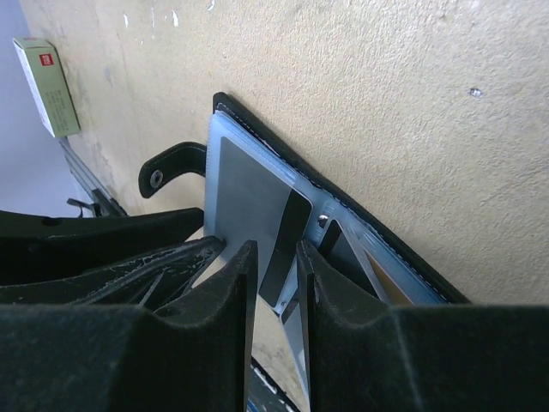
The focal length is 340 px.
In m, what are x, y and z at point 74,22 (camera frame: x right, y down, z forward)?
(-0.191, -0.174, 0.309)

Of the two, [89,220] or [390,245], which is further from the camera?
[89,220]

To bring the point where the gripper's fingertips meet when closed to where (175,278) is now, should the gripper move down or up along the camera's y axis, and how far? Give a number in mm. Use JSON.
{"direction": "down", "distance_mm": 19}

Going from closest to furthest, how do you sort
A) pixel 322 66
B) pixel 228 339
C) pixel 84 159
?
pixel 228 339 < pixel 322 66 < pixel 84 159

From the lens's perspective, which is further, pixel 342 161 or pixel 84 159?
pixel 84 159

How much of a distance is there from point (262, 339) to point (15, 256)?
0.155 metres

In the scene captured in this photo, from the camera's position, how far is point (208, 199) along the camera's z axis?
18.5 cm

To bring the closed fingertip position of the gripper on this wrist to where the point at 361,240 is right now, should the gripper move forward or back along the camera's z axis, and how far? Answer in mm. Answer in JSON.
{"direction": "back", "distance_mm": 30}

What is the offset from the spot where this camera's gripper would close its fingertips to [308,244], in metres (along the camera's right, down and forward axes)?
(0.012, -0.002, -0.015)

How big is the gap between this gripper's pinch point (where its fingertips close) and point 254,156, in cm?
4.0

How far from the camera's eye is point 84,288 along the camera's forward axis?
0.477 ft

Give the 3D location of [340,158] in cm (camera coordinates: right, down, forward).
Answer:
(2.2, -1.9, 12.0)

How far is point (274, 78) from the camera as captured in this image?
0.131 m

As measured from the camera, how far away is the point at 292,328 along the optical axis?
175 mm

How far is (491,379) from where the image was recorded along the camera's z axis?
30 millimetres

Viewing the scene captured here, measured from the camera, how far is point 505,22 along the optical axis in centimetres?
7.1

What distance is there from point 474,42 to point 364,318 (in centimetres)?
6.7

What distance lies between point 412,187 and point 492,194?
0.89 inches

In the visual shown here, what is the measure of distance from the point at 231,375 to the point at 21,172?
2.322ft

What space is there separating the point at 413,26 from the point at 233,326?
8.6 cm

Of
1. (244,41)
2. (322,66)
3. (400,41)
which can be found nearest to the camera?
(400,41)

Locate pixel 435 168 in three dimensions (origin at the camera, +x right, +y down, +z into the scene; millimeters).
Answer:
(44, -12, 94)

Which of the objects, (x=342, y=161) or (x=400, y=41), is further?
(x=342, y=161)

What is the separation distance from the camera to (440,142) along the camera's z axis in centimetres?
9.0

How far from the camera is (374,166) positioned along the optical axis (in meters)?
0.110

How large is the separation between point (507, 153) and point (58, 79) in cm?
49.6

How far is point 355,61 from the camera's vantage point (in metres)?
0.101
